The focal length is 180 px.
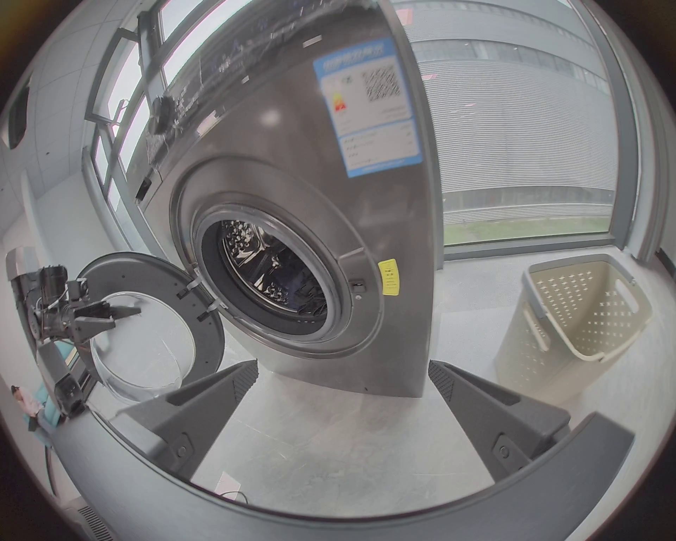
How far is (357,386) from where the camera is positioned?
0.48 meters

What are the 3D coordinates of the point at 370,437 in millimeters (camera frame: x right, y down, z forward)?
(88, 483, 405)

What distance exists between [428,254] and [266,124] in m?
0.22

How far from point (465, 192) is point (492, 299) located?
0.52 meters

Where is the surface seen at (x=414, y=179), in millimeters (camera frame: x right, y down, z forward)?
(67, -81, 147)

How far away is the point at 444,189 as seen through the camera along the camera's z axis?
30.63 inches

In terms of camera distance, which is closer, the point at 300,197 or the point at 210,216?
the point at 300,197

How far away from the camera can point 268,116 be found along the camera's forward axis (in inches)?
5.49

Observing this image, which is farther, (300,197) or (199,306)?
(199,306)

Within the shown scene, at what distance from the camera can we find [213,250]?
347mm

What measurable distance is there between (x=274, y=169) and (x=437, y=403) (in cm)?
66.9

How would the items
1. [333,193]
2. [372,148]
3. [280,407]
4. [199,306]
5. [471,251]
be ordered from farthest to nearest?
[471,251]
[280,407]
[199,306]
[333,193]
[372,148]

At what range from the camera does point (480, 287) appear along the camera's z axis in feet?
2.35

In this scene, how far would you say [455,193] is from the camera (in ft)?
2.49

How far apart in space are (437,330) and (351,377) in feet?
1.31

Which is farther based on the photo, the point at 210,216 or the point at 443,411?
the point at 443,411

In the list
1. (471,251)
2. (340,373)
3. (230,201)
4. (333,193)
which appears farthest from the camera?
(471,251)

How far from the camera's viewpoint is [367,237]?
197mm

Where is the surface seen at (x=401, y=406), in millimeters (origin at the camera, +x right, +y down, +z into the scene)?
(186, 415, 457)

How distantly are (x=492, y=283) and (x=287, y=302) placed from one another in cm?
89.1

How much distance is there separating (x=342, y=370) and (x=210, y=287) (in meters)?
0.40

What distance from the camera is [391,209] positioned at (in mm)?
171

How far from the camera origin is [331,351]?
395 millimetres
